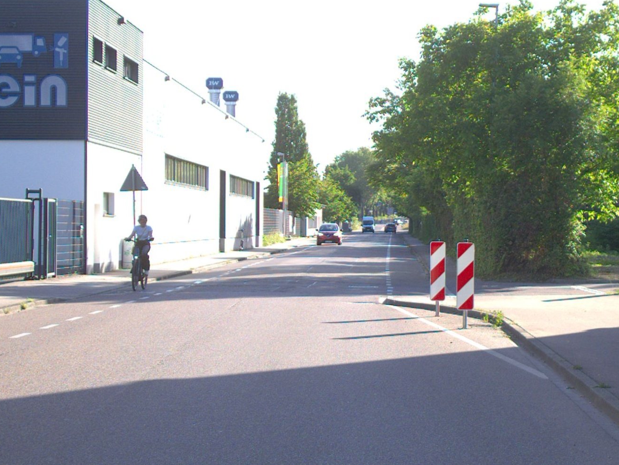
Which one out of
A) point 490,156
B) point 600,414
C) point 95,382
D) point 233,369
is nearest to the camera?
point 600,414

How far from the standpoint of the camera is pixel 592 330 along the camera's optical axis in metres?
22.8

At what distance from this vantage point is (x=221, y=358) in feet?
60.3

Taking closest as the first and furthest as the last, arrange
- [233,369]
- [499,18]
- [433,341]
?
[233,369]
[433,341]
[499,18]

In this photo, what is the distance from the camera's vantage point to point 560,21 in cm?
5153

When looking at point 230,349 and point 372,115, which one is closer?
point 230,349

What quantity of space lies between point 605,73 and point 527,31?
3.22m

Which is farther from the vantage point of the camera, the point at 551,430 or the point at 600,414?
the point at 600,414

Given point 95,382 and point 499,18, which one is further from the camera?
point 499,18

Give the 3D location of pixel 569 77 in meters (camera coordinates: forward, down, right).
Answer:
(46.47, -4.42, 7.48)

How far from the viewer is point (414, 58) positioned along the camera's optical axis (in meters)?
50.5

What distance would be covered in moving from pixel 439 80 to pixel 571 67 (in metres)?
4.07

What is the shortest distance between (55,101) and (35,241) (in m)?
7.71

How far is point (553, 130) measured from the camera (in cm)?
4605

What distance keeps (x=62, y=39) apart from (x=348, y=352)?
95.3ft

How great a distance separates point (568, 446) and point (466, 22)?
39464 millimetres

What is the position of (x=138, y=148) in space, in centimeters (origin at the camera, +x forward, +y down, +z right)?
(5337, -274, -562)

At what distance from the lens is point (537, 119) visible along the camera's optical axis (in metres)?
46.0

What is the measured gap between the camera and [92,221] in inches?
1839

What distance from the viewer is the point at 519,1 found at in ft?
166

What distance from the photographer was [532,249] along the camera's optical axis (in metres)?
46.6

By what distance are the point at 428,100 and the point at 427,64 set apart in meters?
1.45

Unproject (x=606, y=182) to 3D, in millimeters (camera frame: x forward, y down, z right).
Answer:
(47201, -1466, 8681)
